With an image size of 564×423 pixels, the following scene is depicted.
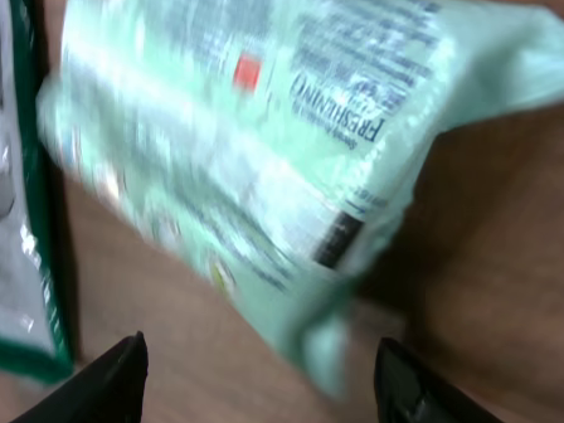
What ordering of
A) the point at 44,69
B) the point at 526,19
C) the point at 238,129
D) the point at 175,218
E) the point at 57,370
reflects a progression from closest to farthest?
the point at 526,19, the point at 238,129, the point at 175,218, the point at 44,69, the point at 57,370

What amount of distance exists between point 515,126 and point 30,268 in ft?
0.590

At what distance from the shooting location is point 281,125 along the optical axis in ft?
0.271

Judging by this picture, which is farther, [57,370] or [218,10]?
[57,370]

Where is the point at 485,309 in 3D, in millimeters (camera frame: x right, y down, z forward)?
(45, 22, 92)

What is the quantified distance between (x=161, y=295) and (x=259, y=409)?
5.1 cm

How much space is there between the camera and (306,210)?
8.0 cm

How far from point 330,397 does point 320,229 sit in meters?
0.062

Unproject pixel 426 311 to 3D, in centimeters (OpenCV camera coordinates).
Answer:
(3.4, 2.4, 9.9)

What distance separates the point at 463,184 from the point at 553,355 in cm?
4.0

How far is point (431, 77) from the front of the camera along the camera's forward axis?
67 millimetres

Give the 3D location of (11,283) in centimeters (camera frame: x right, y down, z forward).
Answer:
(-12.2, 3.3, 17.7)

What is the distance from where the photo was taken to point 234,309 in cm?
12.9

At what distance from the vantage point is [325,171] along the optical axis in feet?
0.253

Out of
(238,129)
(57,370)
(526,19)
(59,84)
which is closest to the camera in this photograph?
(526,19)

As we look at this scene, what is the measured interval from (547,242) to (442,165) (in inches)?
0.99

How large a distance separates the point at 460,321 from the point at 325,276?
0.036m

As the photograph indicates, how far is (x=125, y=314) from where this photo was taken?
157 mm

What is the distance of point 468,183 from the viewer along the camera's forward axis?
89 mm

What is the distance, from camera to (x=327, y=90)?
7.6cm

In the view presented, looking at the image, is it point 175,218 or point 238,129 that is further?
point 175,218

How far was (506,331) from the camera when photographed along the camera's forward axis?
91mm

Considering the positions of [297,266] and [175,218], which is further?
[175,218]
